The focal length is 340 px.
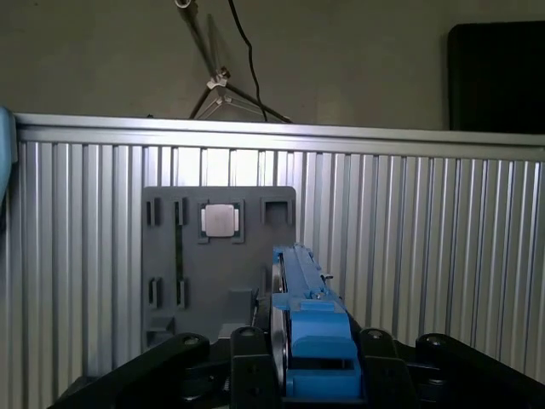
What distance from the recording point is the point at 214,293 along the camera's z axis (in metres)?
0.457

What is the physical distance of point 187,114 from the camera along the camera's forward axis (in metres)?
1.230

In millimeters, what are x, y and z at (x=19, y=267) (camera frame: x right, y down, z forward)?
(-345, 79, 456)

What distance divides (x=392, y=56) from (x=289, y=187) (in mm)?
1064

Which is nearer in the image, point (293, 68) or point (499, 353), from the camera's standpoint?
point (499, 353)

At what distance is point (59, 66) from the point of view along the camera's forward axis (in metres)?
1.211

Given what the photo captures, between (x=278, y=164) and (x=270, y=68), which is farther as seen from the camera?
(x=270, y=68)

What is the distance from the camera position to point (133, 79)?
4.006 ft

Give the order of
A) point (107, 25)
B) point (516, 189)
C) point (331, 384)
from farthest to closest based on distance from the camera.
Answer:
point (107, 25), point (516, 189), point (331, 384)

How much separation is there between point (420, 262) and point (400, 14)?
1.164m

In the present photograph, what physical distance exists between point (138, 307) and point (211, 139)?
252 millimetres

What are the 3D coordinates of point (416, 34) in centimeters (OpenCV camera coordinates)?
(55.1, -66.4, 126.7)

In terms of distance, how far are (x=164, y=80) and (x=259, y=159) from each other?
3.086 ft

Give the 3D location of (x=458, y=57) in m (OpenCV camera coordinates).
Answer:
(0.671, -0.545, 1.198)

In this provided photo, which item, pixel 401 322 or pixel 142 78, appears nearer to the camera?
pixel 401 322

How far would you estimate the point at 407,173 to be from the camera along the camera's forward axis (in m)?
0.473

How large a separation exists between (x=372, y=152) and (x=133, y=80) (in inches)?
41.92

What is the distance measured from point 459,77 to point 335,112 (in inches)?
17.87

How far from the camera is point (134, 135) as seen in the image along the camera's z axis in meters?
0.449

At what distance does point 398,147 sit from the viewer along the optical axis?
47.1 cm

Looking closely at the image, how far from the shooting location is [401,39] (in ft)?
4.149

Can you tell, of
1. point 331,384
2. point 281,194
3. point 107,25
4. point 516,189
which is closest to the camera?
point 331,384

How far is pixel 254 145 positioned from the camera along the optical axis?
459 millimetres
